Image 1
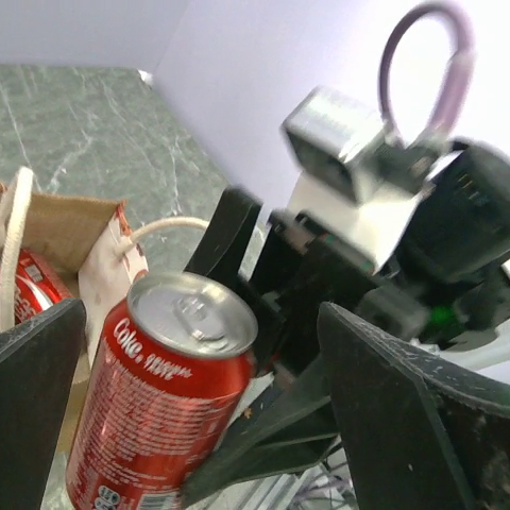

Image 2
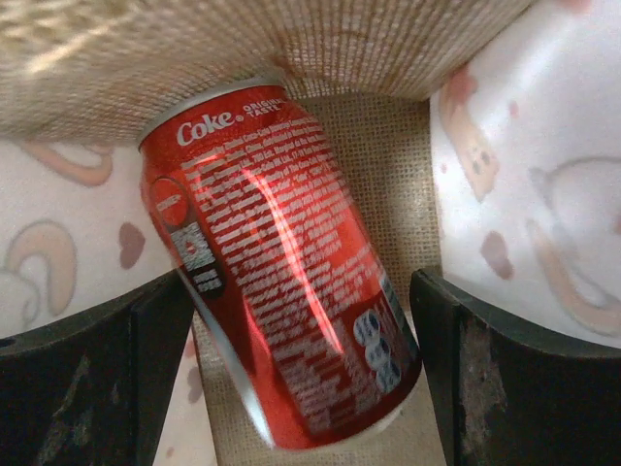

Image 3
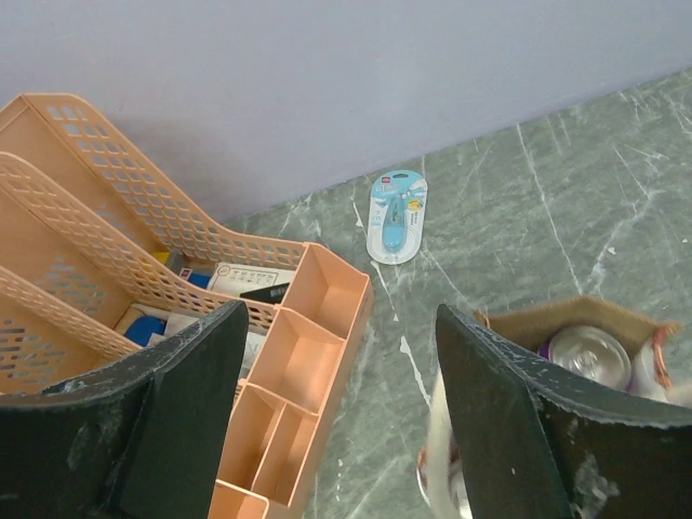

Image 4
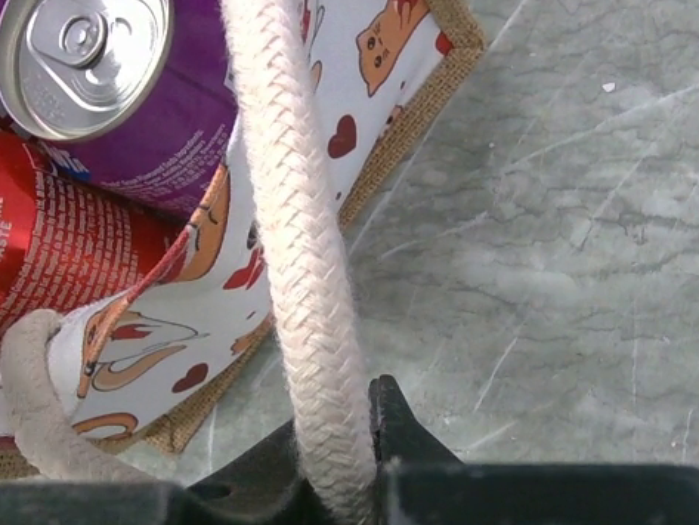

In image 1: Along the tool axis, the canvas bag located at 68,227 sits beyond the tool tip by 24 centimetres.
